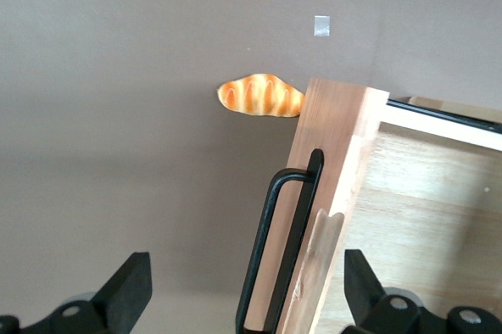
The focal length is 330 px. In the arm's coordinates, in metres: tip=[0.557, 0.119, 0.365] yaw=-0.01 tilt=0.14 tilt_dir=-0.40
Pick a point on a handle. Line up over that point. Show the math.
Handle: at (259, 248)
Going straight down, the gripper lands at: (229, 118)
Offset right in the image ≈ 0.017 m
Offset up in the image ≈ -0.061 m
Image right, in the arm's axes = (cos(yaw), sin(yaw)) = (cos(-0.01), sin(-0.01)) = (1.000, -0.010)
Image up, in the arm's axes = (-sin(yaw), cos(yaw)) = (0.010, 1.000)
Move = offset right · image right + offset up · image up = 0.017 · (1.000, -0.010) + (-0.061) · (0.010, 1.000) = (0.016, -0.061) m
Target = tip + move = (0.557, 0.119) + (0.016, -0.061) = (0.573, 0.058) m
Distance to move = √(0.016² + (-0.061)²) = 0.063 m
Already lined up (within 0.02 m)? 0.063 ≥ 0.02, so no
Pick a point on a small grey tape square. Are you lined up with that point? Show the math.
Small grey tape square: at (321, 26)
Going straight down, the gripper lands at: (229, 118)
Offset right in the image ≈ 0.146 m
Offset up in the image ≈ 0.139 m
Image right, in the arm's axes = (cos(yaw), sin(yaw)) = (cos(-0.01), sin(-0.01)) = (1.000, -0.010)
Image up, in the arm's axes = (-sin(yaw), cos(yaw)) = (0.010, 1.000)
Move = offset right · image right + offset up · image up = 0.146 · (1.000, -0.010) + 0.139 · (0.010, 1.000) = (0.147, 0.138) m
Target = tip + move = (0.557, 0.119) + (0.147, 0.138) = (0.704, 0.257) m
Distance to move = √(0.147² + 0.138²) = 0.202 m
Lined up (within 0.02 m)? 0.202 ≥ 0.02, so no
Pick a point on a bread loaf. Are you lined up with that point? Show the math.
Bread loaf: at (260, 95)
Going straight down, the gripper lands at: (229, 118)
Offset right in the image ≈ 0.046 m
Offset up in the image ≈ 0.039 m
Image right, in the arm's axes = (cos(yaw), sin(yaw)) = (cos(-0.01), sin(-0.01)) = (1.000, -0.010)
Image up, in the arm's axes = (-sin(yaw), cos(yaw)) = (0.010, 1.000)
Move = offset right · image right + offset up · image up = 0.046 · (1.000, -0.010) + 0.039 · (0.010, 1.000) = (0.046, 0.039) m
Target = tip + move = (0.557, 0.119) + (0.046, 0.039) = (0.603, 0.158) m
Distance to move = √(0.046² + 0.039²) = 0.060 m
Lined up (within 0.02 m)? 0.060 ≥ 0.02, so no
